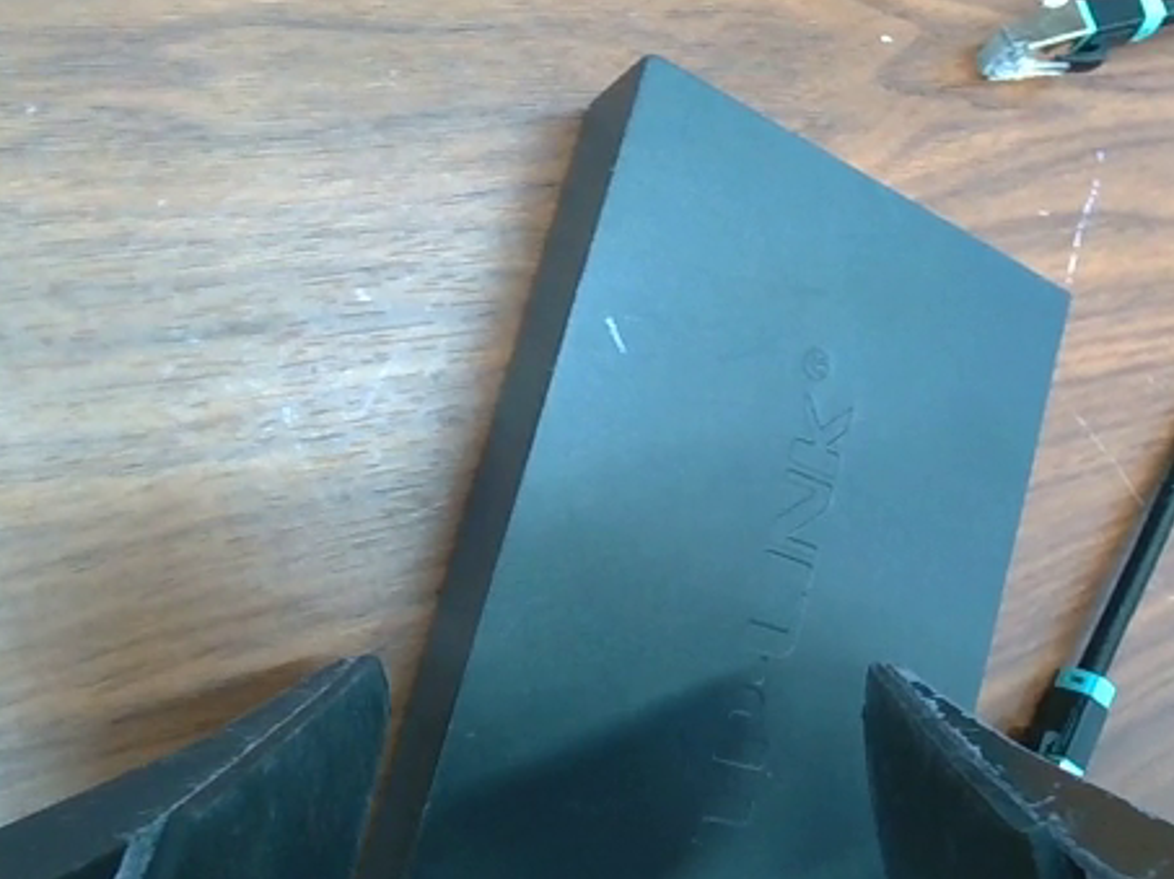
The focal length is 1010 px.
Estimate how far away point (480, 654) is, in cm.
14.7
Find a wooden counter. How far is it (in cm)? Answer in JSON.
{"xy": [146, 278], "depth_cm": 14.9}
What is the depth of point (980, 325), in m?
0.19
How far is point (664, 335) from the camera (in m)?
0.16
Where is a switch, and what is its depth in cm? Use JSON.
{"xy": [739, 462], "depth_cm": 16.7}
